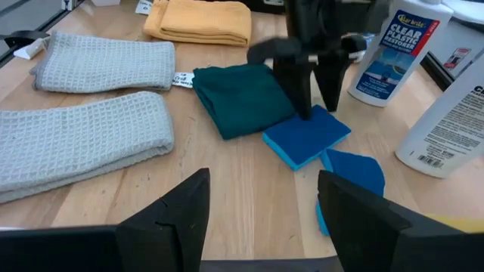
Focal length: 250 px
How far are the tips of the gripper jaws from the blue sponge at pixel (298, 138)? 208 mm
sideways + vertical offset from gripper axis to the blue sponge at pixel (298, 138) right: 59 mm, down: 53 mm
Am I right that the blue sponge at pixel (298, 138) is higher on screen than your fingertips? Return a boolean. true
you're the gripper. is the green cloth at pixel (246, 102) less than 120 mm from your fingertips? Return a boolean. false
